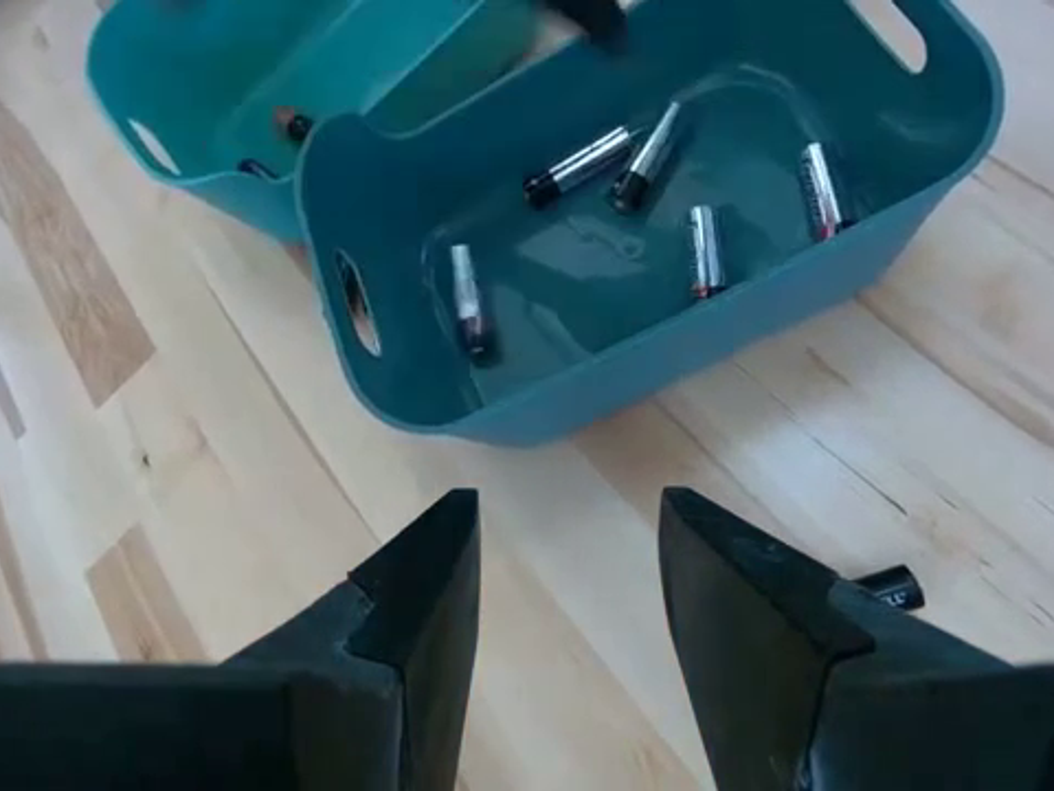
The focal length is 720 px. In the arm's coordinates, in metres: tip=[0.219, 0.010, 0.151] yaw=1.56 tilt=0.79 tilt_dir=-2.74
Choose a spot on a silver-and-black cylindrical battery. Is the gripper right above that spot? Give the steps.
Silver-and-black cylindrical battery: pixel (547, 185)
Spot straight below the gripper: (698, 604)
Gap right in the picture ≈ -0.043 m
Gap up in the picture ≈ 0.171 m
Picture right, in the arm's axes = (cos(yaw), sin(yaw)) = (cos(1.56), sin(1.56)) = (0.011, 1.000)
Picture up, in the arm's axes = (-sin(yaw), cos(yaw)) = (-1.000, 0.011)
Move = gap right · picture right + gap up · picture up = -0.043 · (0.011, 1.000) + 0.171 · (-1.000, 0.011) = (-0.171, -0.041) m
New position = tip + move = (0.219, 0.010) + (-0.171, -0.041) = (0.048, -0.031) m
Length of the move = √((-0.171)² + (-0.041)²) = 0.176 m
Lined up (within 0.02 m)? 0.176 ≥ 0.02, so no
